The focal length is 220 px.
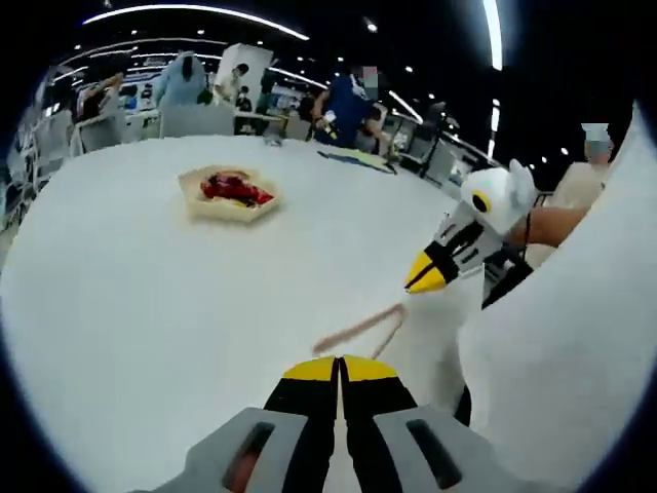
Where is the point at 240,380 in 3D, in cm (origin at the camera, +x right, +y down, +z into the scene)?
(-7.7, 10.4, 14.5)

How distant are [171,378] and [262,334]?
99 millimetres

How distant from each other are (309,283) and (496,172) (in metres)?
0.260

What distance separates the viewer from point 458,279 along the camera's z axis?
16.73 inches

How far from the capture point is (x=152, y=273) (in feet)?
0.602

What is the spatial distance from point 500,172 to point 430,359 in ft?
0.771

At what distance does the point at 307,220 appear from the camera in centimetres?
39.9

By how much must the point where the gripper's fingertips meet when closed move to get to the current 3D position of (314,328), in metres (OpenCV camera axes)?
(-0.018, 0.027, 0.093)

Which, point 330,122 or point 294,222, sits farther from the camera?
point 330,122

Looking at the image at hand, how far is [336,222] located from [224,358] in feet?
1.092

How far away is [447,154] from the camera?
5.134m

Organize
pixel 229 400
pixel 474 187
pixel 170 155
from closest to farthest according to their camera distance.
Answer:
1. pixel 229 400
2. pixel 474 187
3. pixel 170 155

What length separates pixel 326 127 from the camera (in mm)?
1305

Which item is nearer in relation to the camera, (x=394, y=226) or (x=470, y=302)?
(x=470, y=302)

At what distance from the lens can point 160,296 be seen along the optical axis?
169 millimetres

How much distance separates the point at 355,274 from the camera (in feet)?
1.036

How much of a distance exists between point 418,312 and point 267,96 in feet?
14.262

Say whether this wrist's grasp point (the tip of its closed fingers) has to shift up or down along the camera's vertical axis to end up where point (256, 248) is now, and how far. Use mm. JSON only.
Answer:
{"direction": "up", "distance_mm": 59}

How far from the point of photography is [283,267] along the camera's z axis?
0.906 feet

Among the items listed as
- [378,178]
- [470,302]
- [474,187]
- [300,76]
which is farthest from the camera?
[300,76]

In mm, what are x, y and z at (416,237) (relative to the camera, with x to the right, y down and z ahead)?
(208, -41, 523)

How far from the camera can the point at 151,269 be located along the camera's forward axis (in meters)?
0.187

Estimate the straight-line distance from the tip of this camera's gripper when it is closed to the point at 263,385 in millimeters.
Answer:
84

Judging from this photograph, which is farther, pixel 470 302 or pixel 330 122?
pixel 330 122

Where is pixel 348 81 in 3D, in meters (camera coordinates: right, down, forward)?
(0.102, -1.208, 1.173)

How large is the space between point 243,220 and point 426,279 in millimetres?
273

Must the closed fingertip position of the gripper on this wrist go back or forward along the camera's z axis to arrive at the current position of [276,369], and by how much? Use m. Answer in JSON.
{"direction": "forward", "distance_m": 0.042}
